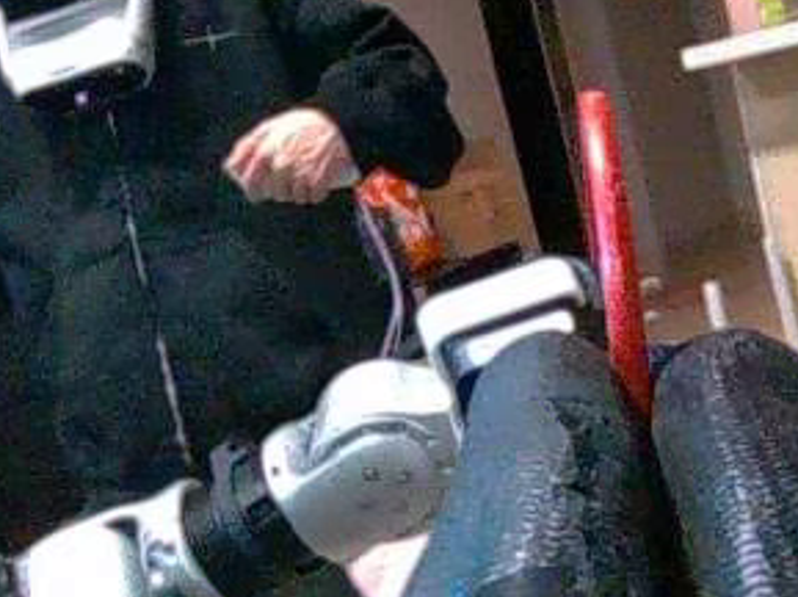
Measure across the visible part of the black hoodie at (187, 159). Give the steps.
Actual span: about 49.7 cm
Edges: (13, 314), (365, 3)
Span in pixels = sqrt((365 - 13)^2 + (314 - 3)^2) = 470 px
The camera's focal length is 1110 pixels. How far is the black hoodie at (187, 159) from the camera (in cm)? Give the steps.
Depth = focal length * actual span / span in pixels = 1110 * 49.7 / 470 = 117.4 cm
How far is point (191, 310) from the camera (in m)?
1.11
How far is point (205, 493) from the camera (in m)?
0.43
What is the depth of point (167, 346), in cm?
111.2
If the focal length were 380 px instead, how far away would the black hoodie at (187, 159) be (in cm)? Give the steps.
Depth = focal length * actual span / span in pixels = 380 * 49.7 / 470 = 40.2 cm
